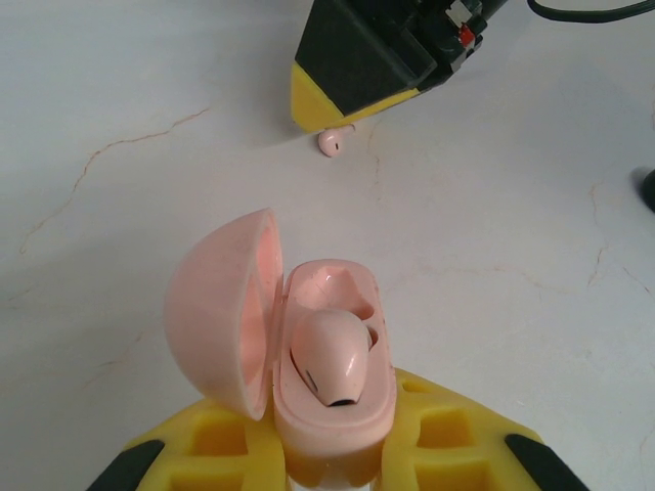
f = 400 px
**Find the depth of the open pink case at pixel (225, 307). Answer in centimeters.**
The open pink case at pixel (225, 307) sits about 5.9 cm away.

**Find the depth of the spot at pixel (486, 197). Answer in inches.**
10.2 in from the camera.

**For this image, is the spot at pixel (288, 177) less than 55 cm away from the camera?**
yes

